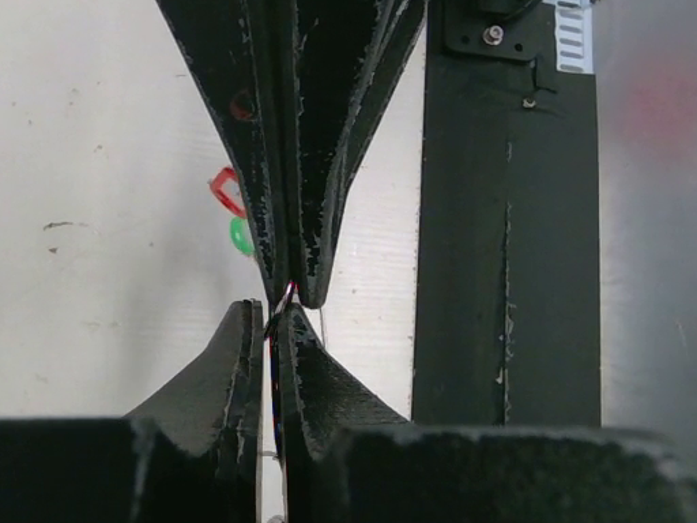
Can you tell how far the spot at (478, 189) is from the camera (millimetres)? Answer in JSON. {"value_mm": 417}
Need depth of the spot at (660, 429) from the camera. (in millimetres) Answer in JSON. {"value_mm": 420}
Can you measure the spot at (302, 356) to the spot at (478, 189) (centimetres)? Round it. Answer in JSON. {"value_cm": 33}
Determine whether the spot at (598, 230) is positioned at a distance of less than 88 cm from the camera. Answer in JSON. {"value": true}
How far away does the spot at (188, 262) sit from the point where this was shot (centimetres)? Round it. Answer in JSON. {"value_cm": 36}
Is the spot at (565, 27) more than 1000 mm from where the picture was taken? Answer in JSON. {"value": false}
